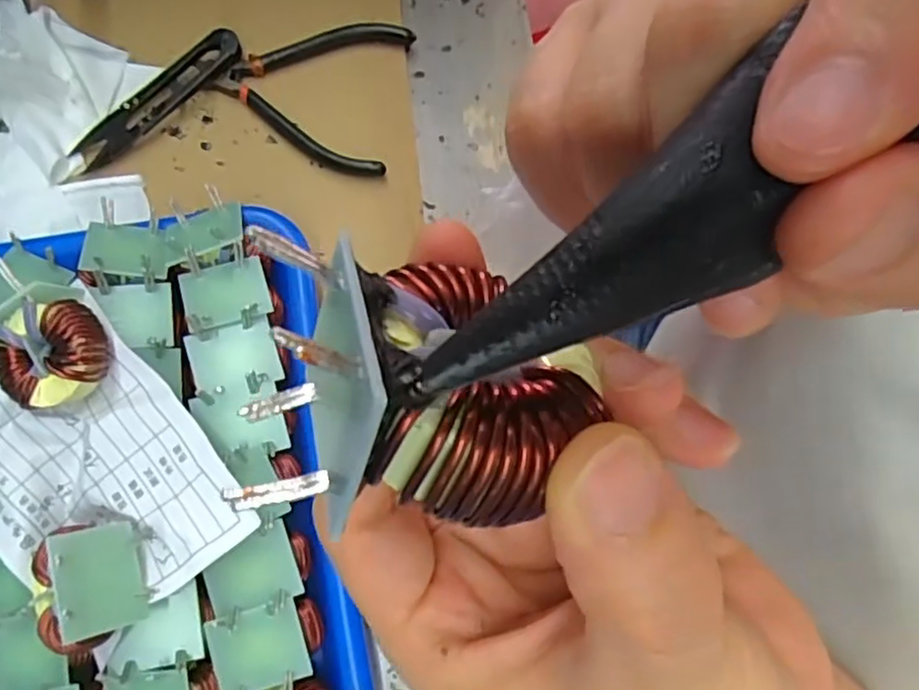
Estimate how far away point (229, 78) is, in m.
0.35
